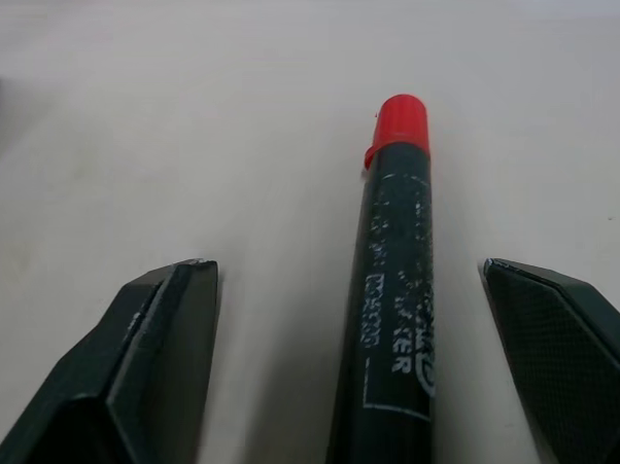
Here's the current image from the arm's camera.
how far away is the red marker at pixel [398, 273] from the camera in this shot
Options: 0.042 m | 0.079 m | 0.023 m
0.079 m

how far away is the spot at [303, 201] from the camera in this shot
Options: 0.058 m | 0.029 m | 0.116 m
0.116 m

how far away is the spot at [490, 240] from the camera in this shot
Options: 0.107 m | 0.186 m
0.107 m

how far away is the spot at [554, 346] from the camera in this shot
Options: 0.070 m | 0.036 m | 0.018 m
0.070 m

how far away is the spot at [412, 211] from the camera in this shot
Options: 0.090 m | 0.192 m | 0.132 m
0.090 m

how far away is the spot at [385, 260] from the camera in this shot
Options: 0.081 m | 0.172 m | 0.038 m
0.081 m

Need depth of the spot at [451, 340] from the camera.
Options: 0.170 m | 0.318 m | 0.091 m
0.091 m

